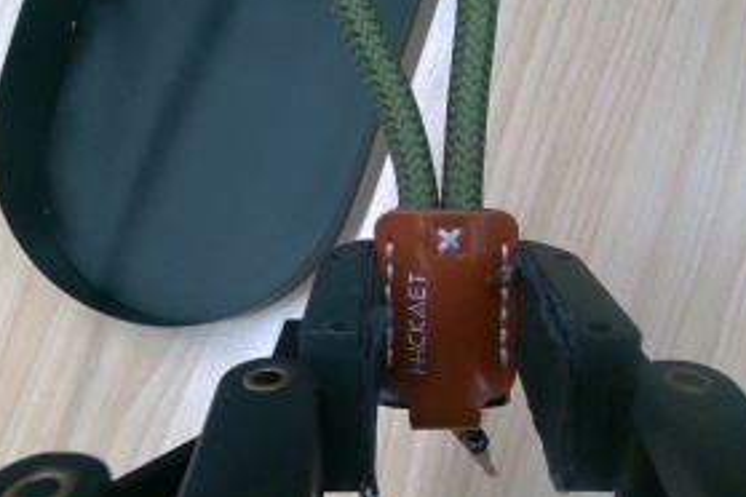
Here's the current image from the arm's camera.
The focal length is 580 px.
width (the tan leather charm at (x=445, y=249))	0.8 inches
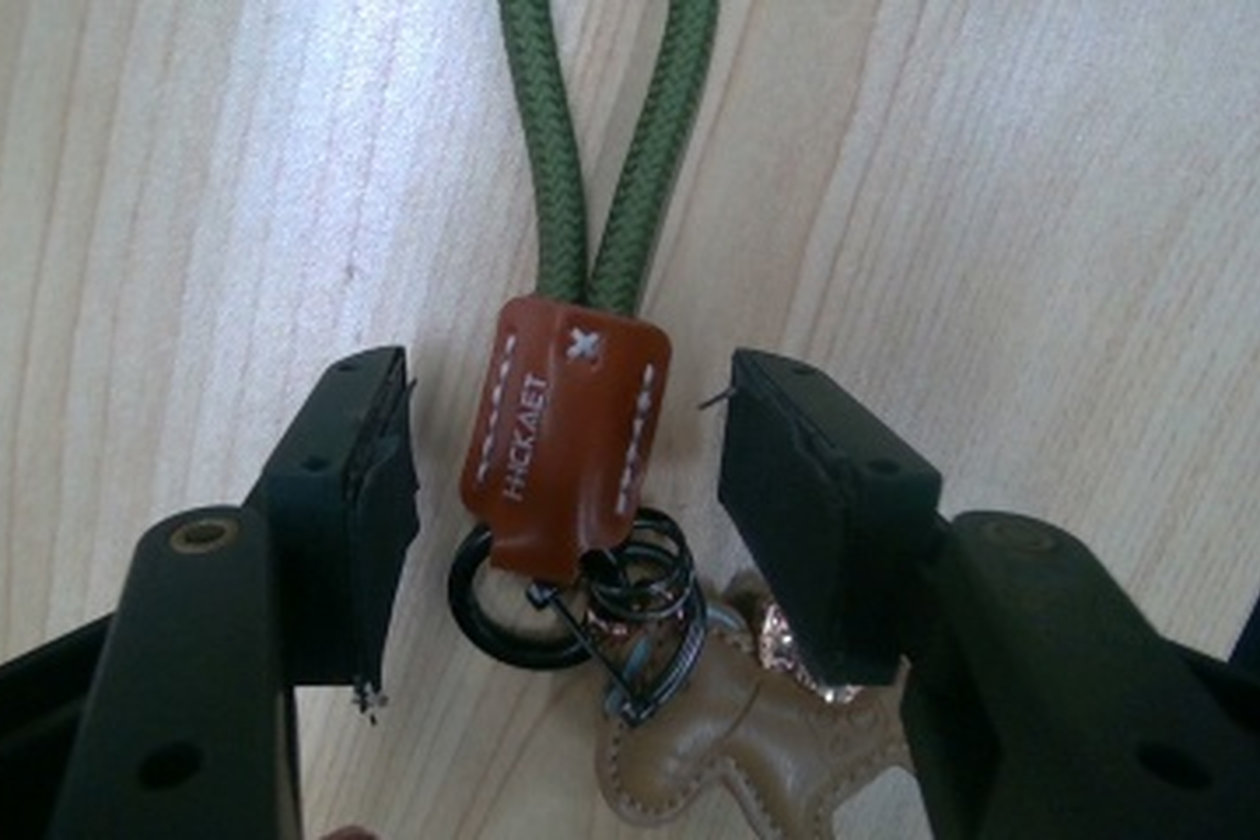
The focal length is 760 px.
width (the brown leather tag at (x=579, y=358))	1.0 inches
